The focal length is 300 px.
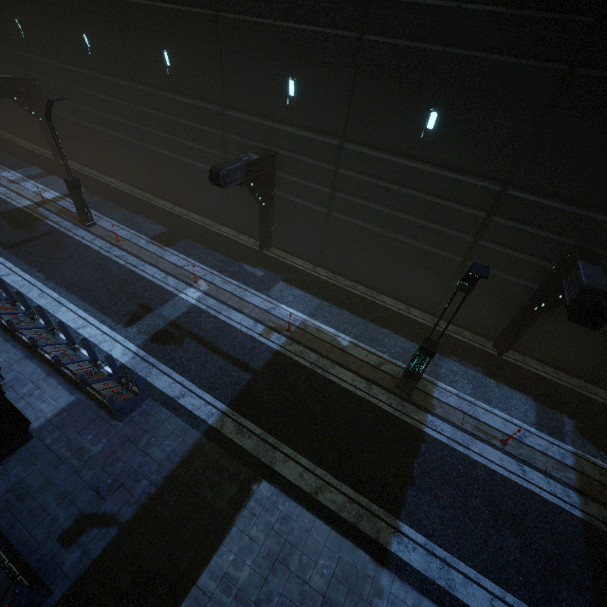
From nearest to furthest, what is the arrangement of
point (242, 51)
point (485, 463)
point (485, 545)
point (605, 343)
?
point (485, 545), point (485, 463), point (605, 343), point (242, 51)

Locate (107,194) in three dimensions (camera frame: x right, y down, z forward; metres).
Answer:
(-12.18, -6.75, 18.88)

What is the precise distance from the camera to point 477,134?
9680 mm

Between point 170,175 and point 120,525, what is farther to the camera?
point 170,175

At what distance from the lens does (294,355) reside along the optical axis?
448 inches

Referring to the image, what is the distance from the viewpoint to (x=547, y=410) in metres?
10.9

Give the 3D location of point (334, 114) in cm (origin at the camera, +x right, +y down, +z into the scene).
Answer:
(117, -717, 1151)

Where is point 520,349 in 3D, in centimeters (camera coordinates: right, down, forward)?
(917, 195, 1284)

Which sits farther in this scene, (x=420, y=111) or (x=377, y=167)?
(x=377, y=167)

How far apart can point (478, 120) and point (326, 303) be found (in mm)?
8379

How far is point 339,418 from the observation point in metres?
9.70

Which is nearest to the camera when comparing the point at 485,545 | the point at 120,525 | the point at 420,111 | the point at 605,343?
the point at 120,525

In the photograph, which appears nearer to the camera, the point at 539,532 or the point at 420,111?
the point at 539,532

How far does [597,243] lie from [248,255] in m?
13.6

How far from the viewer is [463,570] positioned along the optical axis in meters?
7.23

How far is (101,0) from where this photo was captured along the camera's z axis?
1366 cm

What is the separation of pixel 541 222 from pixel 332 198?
7.70m

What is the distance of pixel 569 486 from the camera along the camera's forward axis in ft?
29.5

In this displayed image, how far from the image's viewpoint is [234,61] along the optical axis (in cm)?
1232

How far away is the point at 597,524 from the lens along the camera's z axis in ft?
27.2

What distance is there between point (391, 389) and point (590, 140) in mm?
9325

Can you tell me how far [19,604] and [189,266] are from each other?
11.6m

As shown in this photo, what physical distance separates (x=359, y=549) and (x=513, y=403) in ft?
24.7
